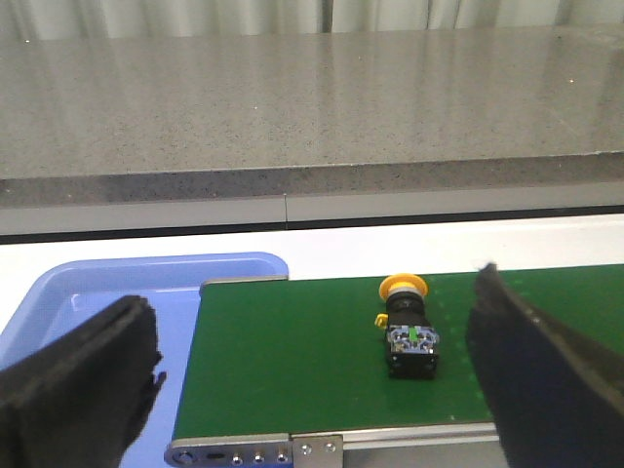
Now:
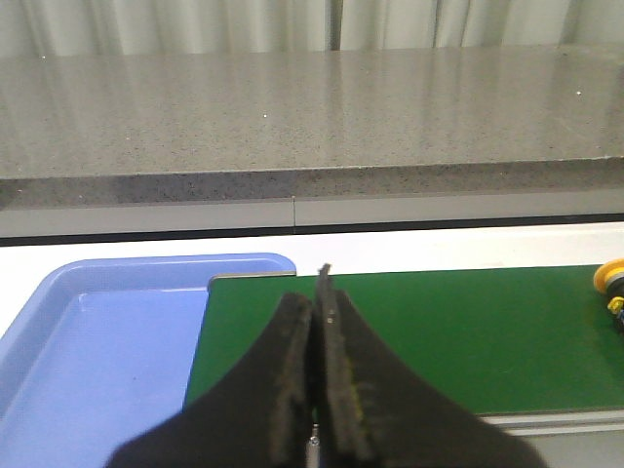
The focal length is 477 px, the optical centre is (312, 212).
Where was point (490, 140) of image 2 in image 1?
[482, 134]
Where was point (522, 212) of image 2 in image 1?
[512, 206]
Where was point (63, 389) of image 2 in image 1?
hidden
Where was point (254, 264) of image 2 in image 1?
[247, 265]
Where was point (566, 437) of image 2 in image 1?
hidden
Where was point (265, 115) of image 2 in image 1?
[256, 106]
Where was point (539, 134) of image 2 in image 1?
[531, 127]
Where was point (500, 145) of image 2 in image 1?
[492, 140]
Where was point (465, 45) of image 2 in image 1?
[459, 26]
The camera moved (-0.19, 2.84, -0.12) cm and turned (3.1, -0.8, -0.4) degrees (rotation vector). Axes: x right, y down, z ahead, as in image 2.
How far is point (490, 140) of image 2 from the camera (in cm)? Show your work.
Same point in image 1: (482, 134)
Lens distortion: small
Without the rotation = (482, 134) rotated by (-3.1, 0.8, 0.4) degrees = (489, 161)
Parallax in y = 161 - 140 = 21 px
Pixels from centre = 161 - 212 = -51 px
Depth = (focal length × move down - pixels from centre × move ahead) / parallax = (477 × 2.84 - (-51) × (-0.12)) / 21 = (1354.68 - 6.12) / 21 = 1348.56 / 21 = 64.2 cm
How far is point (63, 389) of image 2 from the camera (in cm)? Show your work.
Same point in image 1: hidden, so can't triangulate
Depth ≈ 41.2 cm
